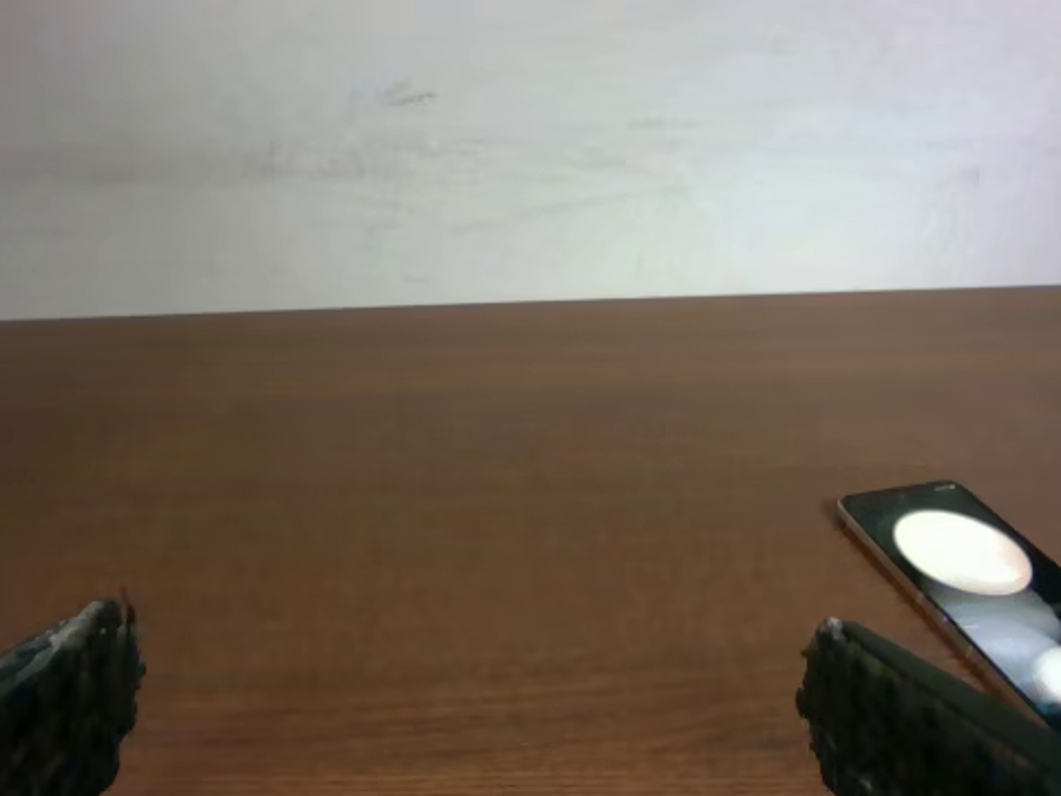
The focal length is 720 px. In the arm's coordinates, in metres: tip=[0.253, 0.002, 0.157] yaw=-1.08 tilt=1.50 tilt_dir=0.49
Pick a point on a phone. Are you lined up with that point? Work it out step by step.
Phone: at (1051, 644)
Where the gripper would land if lowered vertically: below the image
Offset right in the image ≈ 0.223 m
Offset up in the image ≈ 0.135 m
Image right, in the arm's axes = (cos(yaw), sin(yaw)) = (cos(-1.08), sin(-1.08)) = (0.471, -0.882)
Image up, in the arm's axes = (-sin(yaw), cos(yaw)) = (0.882, 0.471)
Move = offset right × image right + offset up × image up = 0.223 × (0.471, -0.882) + 0.135 × (0.882, 0.471) = (0.224, -0.133) m
Target = tip + move = (0.253, 0.002) + (0.224, -0.133) = (0.477, -0.131) m
Length of the move = √(0.224² + (-0.133)²) = 0.261 m
Lined up (within 0.02 m)? 0.261 ≥ 0.02, so no
